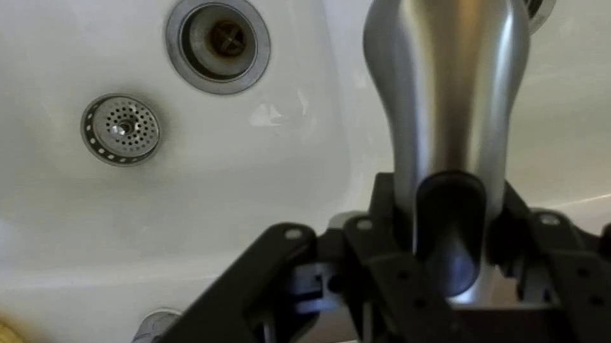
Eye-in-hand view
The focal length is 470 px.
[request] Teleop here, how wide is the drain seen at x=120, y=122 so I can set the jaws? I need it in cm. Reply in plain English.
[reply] The drain seen at x=120, y=122 has a width of 8.6 centimeters.
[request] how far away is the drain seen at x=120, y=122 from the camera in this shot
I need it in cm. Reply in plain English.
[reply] The range from the camera to the drain seen at x=120, y=122 is 52.3 centimeters.
